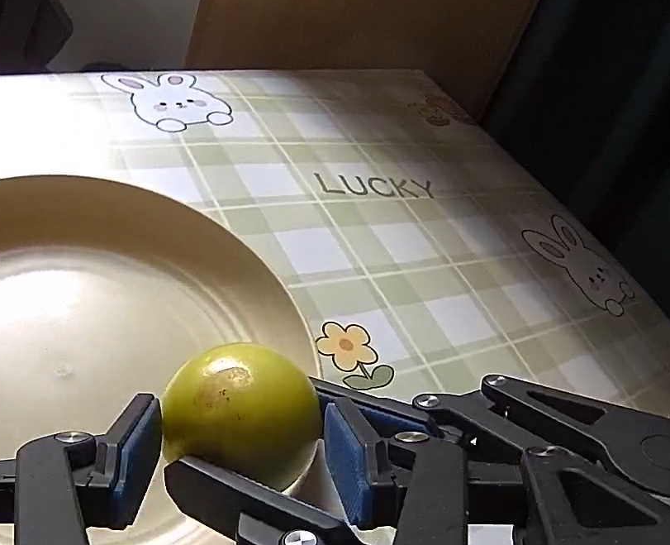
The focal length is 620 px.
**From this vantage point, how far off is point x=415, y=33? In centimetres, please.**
Point x=415, y=33 sits about 58.6 cm away.

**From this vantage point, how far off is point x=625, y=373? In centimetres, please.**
Point x=625, y=373 sits about 36.5 cm away.

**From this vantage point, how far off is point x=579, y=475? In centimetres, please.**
Point x=579, y=475 sits about 9.2 cm away.

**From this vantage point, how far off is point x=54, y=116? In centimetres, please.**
Point x=54, y=116 sits about 34.6 cm away.

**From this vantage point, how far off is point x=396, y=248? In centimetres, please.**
Point x=396, y=248 sits about 36.8 cm away.

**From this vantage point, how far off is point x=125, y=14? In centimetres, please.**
Point x=125, y=14 sits about 118.1 cm away.

